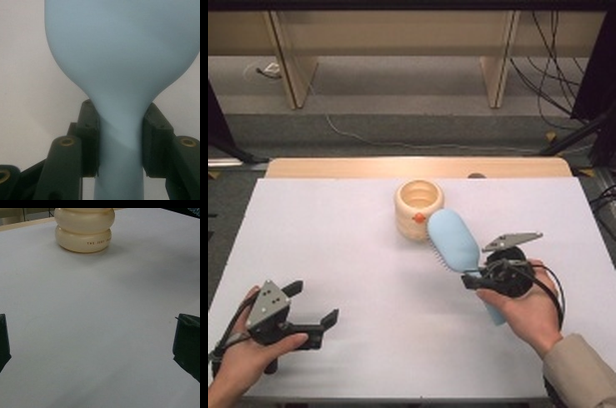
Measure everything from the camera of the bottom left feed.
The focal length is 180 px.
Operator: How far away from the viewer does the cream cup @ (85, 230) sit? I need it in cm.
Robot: The camera is 28.4 cm from the cream cup @ (85, 230).
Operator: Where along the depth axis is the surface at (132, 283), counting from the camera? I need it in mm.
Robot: 267 mm or so.
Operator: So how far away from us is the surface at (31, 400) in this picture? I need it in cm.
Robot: Its depth is about 12.9 cm.
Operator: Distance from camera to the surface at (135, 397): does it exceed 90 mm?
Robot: Yes
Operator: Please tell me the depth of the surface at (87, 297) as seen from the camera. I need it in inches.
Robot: Approximately 9.0 in.
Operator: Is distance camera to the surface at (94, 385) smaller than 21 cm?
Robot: Yes
